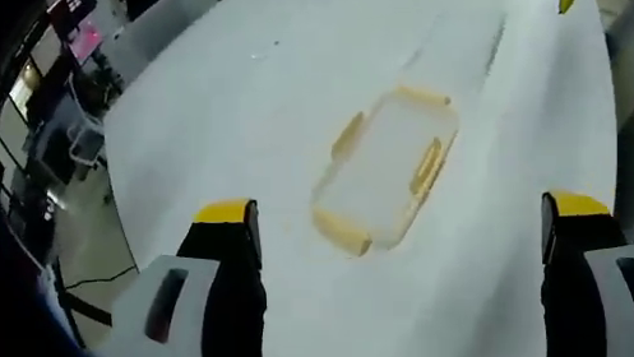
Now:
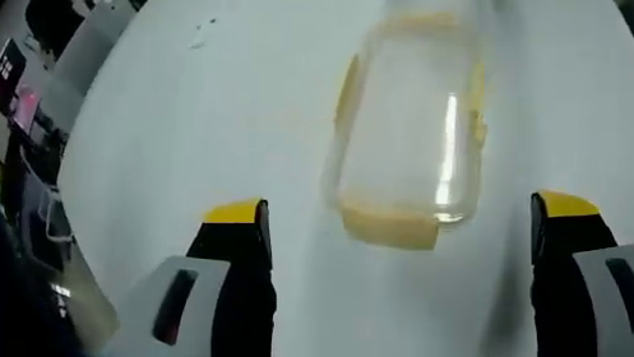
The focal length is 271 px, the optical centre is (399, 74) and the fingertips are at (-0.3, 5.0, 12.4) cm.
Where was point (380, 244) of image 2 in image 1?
[339, 247]
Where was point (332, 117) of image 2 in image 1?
[330, 151]
